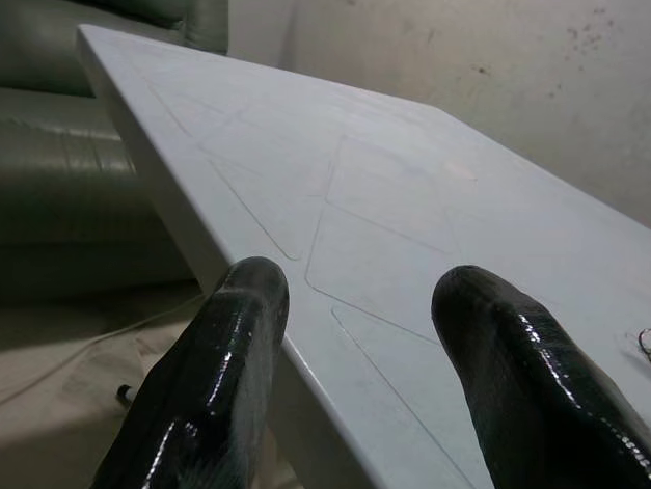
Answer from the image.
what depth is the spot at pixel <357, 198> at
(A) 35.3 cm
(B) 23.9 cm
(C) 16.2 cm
A
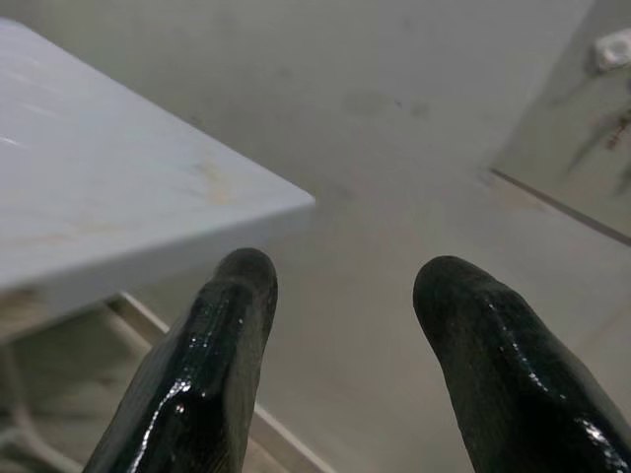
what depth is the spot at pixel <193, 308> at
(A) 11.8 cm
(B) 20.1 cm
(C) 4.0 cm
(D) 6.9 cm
D
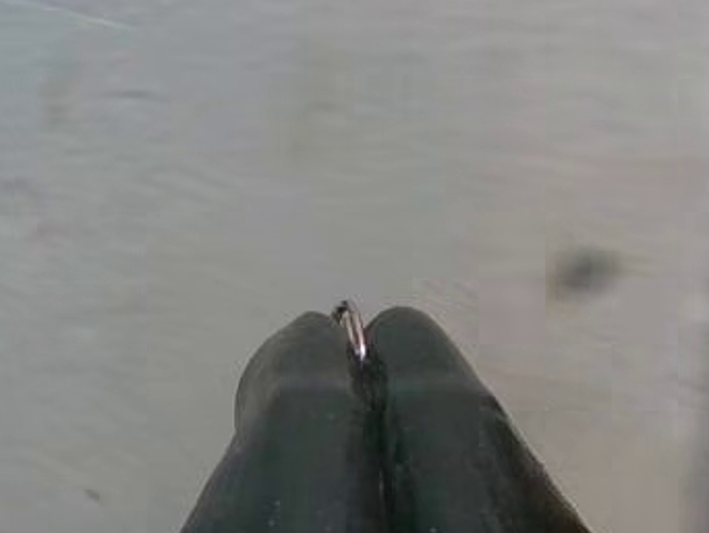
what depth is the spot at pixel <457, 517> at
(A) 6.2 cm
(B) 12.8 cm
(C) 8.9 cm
A
